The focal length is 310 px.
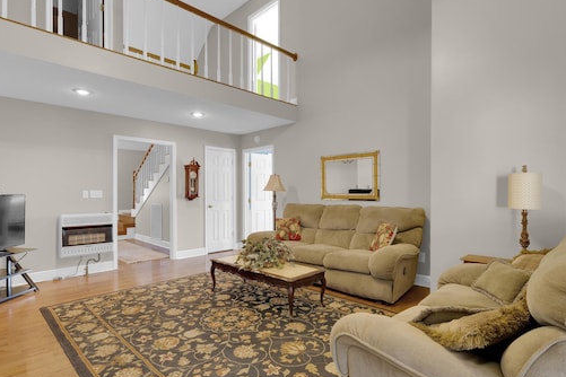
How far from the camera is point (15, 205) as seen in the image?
3.67 metres

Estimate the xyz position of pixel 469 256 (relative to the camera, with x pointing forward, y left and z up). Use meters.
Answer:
(3.05, -1.82, -0.67)

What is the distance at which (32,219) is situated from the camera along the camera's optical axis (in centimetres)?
419

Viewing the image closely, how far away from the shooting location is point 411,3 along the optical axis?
168 inches

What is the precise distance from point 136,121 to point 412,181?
4.45m

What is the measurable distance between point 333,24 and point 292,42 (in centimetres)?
96

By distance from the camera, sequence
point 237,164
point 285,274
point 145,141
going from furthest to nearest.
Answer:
1. point 237,164
2. point 145,141
3. point 285,274

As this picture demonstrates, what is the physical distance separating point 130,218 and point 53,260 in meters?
4.34

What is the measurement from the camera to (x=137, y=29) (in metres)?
7.42

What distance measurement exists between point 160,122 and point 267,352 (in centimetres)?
449

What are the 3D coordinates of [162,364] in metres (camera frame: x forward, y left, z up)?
(2.16, 0.86, -1.26)

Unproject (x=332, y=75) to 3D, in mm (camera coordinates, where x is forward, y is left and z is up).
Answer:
(5147, -805, 1844)

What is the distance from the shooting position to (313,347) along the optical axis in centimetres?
241

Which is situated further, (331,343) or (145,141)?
(145,141)

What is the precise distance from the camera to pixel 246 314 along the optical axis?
304 centimetres

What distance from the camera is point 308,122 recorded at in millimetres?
5478

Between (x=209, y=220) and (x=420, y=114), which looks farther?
(x=209, y=220)

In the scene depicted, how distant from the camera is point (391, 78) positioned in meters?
4.43

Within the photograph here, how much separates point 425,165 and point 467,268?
1.81m

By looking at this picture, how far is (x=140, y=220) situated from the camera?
7.91 m

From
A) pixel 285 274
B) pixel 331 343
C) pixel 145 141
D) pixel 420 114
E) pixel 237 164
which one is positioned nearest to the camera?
pixel 331 343

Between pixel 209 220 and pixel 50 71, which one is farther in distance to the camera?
pixel 209 220

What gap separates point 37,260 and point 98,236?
781 millimetres
